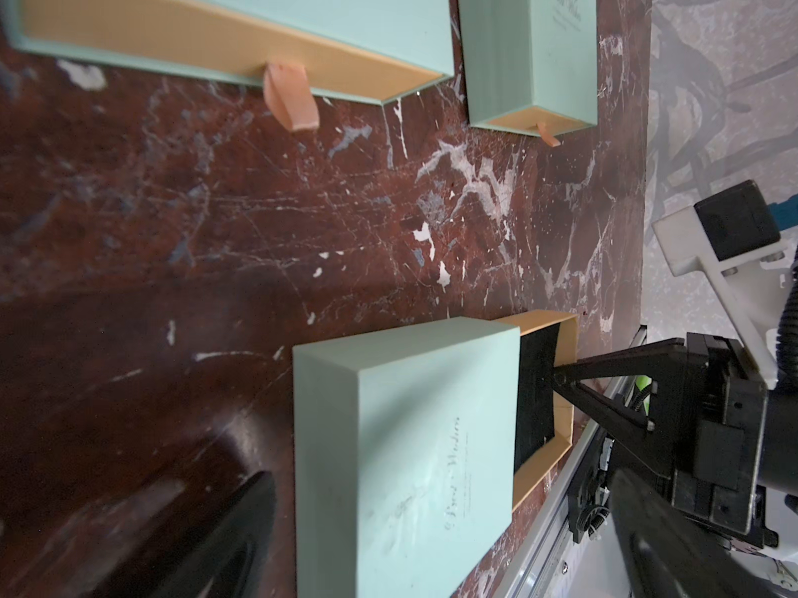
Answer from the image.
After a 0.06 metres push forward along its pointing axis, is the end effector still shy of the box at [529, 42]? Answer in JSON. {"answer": true}
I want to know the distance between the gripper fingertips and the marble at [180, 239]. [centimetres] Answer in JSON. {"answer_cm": 9.3}
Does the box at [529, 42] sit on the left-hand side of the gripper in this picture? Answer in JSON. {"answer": false}
